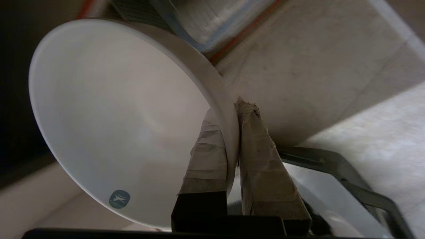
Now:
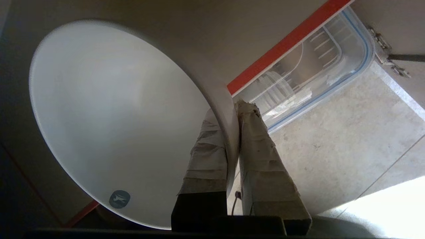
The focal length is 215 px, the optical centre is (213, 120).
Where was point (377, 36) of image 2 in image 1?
out of view
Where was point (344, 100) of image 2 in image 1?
[322, 20]
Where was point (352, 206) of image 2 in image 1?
[328, 133]
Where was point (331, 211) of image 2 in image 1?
[308, 140]
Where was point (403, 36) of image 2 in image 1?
out of view
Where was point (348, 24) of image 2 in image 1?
out of view
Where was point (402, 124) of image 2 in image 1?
[378, 41]
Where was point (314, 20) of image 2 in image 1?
out of view
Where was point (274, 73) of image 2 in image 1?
out of view
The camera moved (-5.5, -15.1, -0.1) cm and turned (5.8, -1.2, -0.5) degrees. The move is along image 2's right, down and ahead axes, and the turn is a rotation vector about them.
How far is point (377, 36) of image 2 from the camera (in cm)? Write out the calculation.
In image 1: out of view, so can't triangulate
Estimated depth ≈ 36.1 cm
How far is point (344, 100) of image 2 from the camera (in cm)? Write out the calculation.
In image 1: (322, 20)
Lens distortion: small
Without the rotation = (322, 20) rotated by (-5.8, 1.2, 0.5) degrees = (324, 45)
Shift in y = 45 - 100 = -55 px
Pixels from centre = 45 - 120 = -75 px
Depth = (focal length · move down - pixels from centre · move ahead) / shift = (215 · (-15.1) - (-75) · (-0.1)) / (-55) = (-3246.5 - 7.5) / (-55) = -3254 / (-55) = 59.2 cm
